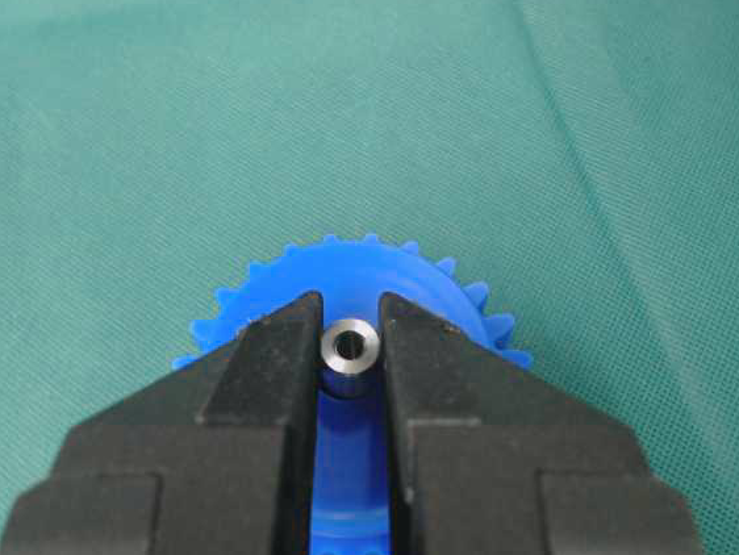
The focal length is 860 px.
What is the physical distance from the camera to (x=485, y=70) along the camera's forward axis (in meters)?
0.26

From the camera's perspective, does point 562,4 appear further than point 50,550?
Yes

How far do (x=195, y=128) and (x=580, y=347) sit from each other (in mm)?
127

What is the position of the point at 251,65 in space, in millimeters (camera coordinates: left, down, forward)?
(36, -65, 263)

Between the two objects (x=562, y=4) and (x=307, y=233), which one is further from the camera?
(x=562, y=4)

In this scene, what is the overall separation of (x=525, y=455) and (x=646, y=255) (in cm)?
15.1

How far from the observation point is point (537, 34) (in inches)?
10.42

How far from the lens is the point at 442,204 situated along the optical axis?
23.7 centimetres

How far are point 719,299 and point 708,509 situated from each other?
0.181 ft

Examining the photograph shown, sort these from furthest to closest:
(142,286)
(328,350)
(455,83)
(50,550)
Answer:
(455,83) > (142,286) > (328,350) > (50,550)

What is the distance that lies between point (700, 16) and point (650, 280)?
0.316 feet

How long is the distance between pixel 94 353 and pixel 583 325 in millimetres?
125

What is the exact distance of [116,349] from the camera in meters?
0.22

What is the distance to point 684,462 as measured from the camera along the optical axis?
200mm

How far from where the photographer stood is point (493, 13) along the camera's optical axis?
27.0 cm

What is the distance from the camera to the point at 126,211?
9.41 inches

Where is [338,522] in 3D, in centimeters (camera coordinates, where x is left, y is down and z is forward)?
(0.6, 4.5, 15.5)

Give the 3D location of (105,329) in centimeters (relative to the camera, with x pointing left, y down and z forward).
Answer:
(6.9, 1.4, 22.2)

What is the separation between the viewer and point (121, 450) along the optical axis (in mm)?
88

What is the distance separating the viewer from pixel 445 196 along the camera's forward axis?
0.24m

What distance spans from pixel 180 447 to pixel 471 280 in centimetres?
14.5

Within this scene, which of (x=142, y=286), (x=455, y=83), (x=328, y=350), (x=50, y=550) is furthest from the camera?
(x=455, y=83)

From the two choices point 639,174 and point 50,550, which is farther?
point 639,174
